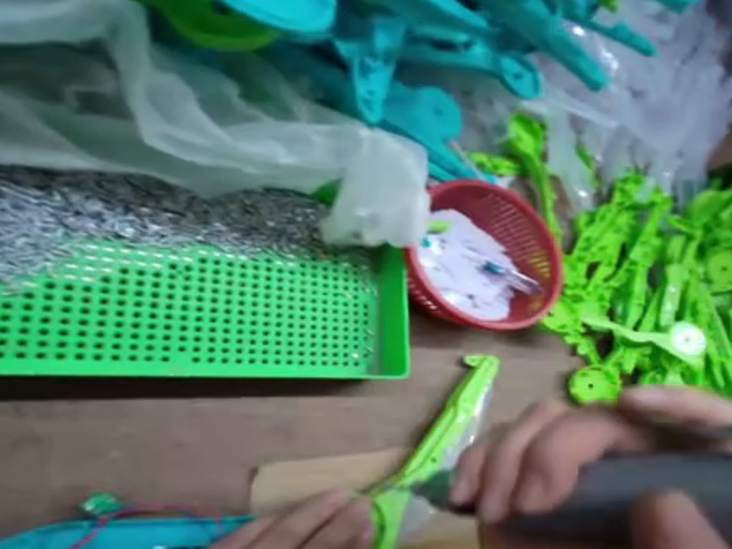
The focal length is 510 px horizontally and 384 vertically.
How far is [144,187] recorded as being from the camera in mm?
276

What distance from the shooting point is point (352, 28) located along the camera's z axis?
24.2 cm

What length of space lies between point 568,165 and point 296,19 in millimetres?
368

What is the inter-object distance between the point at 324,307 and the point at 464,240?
0.436ft

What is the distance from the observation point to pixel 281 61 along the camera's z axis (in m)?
0.300

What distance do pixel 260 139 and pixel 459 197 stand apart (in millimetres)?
166

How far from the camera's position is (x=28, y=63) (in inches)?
9.77

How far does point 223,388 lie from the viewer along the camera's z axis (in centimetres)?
27.4

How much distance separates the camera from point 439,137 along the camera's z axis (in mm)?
359

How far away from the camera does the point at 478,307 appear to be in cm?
36.0

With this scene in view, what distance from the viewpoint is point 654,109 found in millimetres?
500

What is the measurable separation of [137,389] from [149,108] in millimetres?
165

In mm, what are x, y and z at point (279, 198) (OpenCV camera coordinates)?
(-47, -55, 313)

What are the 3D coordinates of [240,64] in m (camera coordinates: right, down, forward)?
(-0.059, -0.134, 0.286)

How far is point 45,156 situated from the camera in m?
0.244

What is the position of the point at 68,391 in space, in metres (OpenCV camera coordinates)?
(-0.137, 0.073, 0.246)
